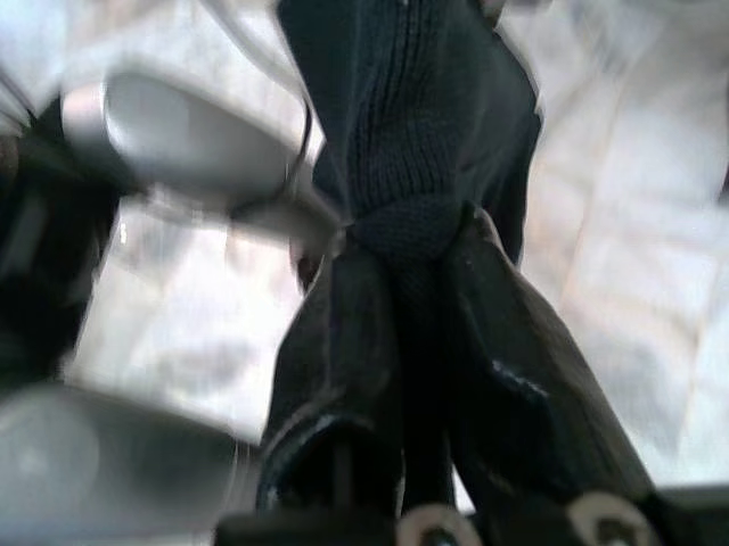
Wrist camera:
I'd like to know which is nearer the camera: pixel (246, 182) or pixel (674, 171).

Pixel (246, 182), I think.

Which is farther out, pixel (377, 271) or pixel (236, 358)?

The more distant is pixel (236, 358).

Which object lies further away from the lens, pixel (686, 211) or pixel (185, 451)?

Pixel (686, 211), it's more distant.

Check whether the distance from the camera to pixel (676, 239) exceeds 180cm. Reply YES or NO.

NO

How much distance lies between pixel (185, 451) and pixel (686, 211), point to point? I need it in centimeters.

Roughly 104.4cm in a straight line.

